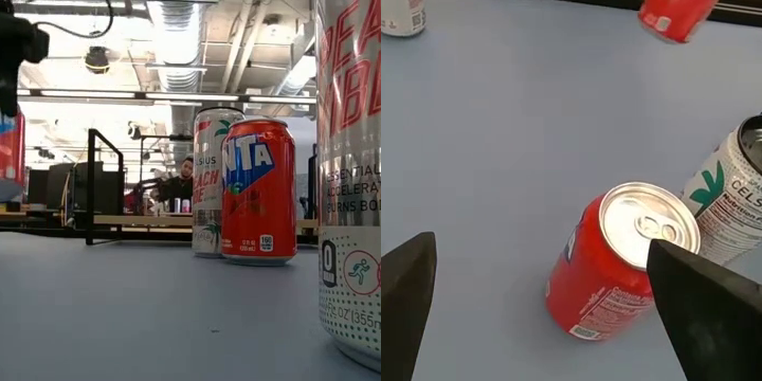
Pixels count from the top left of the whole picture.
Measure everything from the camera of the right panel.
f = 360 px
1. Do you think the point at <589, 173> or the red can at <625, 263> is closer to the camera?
red can at <625, 263>
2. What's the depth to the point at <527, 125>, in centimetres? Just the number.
39.1
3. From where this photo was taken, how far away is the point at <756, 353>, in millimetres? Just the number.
72
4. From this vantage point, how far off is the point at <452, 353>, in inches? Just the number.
9.5
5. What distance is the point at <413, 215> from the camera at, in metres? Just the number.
0.296
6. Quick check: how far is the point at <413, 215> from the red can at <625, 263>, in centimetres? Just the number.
19.8
